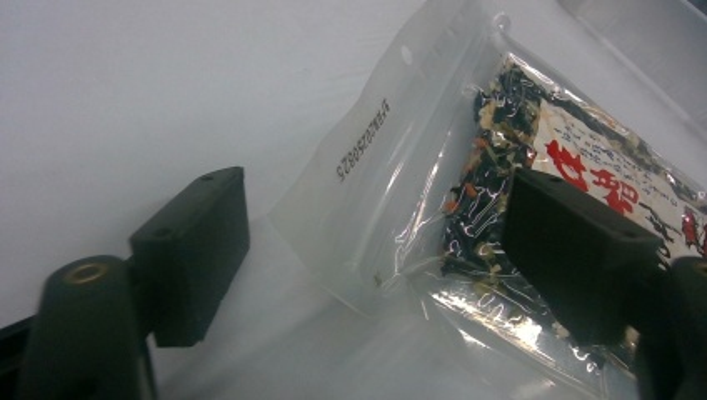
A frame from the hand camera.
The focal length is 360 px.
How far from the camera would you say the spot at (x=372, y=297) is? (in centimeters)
11.0 centimeters

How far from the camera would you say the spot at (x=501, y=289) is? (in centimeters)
11.4 centimeters

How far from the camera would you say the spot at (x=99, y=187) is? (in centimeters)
9.6 centimeters

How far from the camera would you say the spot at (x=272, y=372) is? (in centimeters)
8.9 centimeters

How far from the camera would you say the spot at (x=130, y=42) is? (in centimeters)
12.5 centimeters

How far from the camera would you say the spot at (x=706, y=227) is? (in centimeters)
18.0 centimeters

